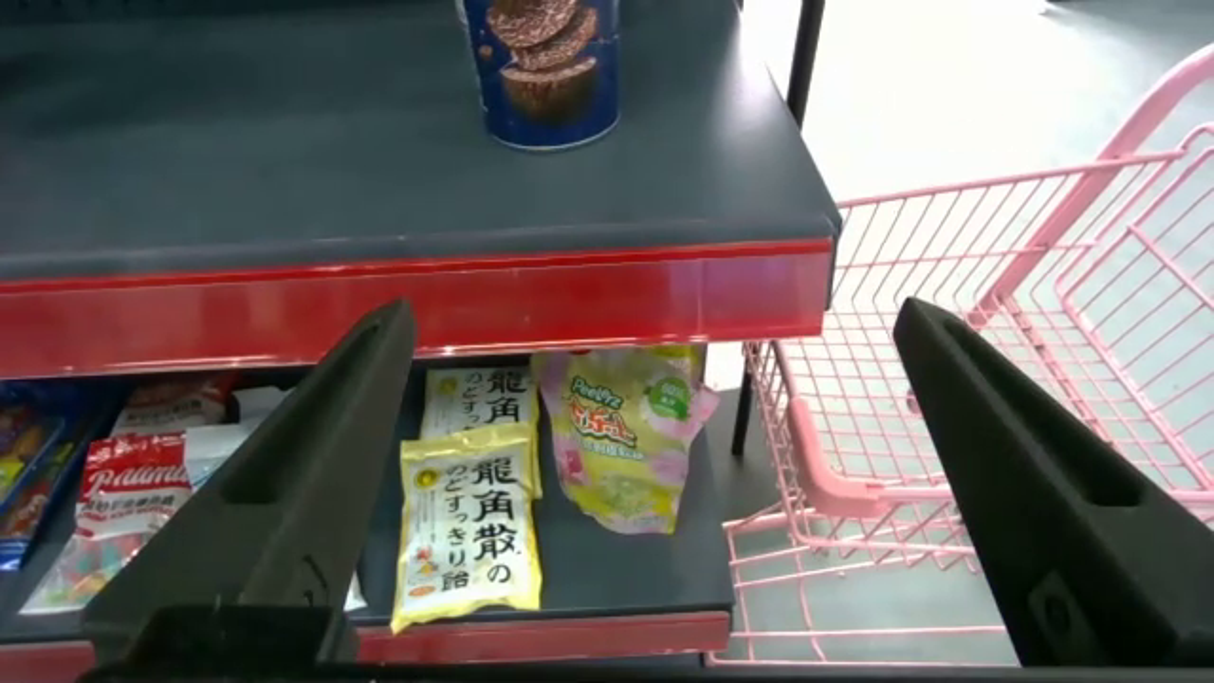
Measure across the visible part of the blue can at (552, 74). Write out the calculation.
Real size ≈ 5.9 cm
Edges: (478, 74), (617, 74)
Apparent size = 617 − 478 = 139 px
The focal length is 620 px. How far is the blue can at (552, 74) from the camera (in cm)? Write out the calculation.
Depth = focal length × real size ÷ apparent size = 620 × 5.9 ÷ 139 = 26.3 cm
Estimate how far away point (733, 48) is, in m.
0.338
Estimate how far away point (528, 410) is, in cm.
64.1
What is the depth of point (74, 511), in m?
0.597
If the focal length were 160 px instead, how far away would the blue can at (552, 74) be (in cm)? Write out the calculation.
Depth = focal length × real size ÷ apparent size = 160 × 5.9 ÷ 139 = 6.8 cm
